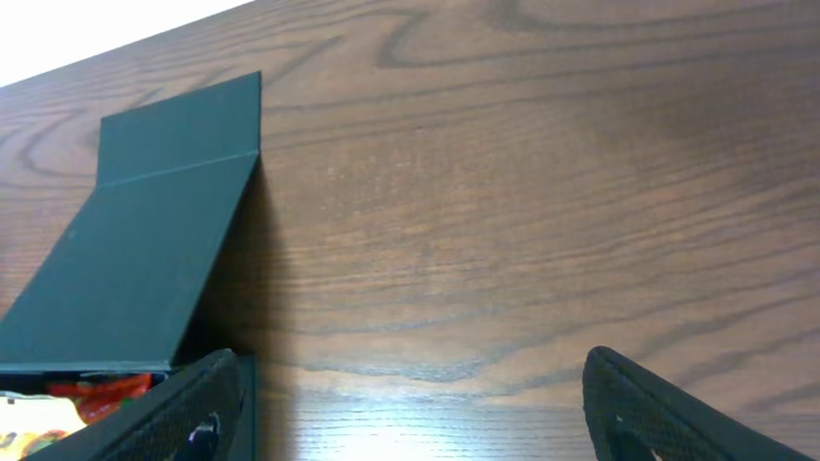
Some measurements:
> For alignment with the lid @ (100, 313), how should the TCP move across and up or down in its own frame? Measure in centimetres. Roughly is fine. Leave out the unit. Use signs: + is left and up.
(22, -11)
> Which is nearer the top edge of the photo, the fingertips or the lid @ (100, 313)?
the lid @ (100, 313)
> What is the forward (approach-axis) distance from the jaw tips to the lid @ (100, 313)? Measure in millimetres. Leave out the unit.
175
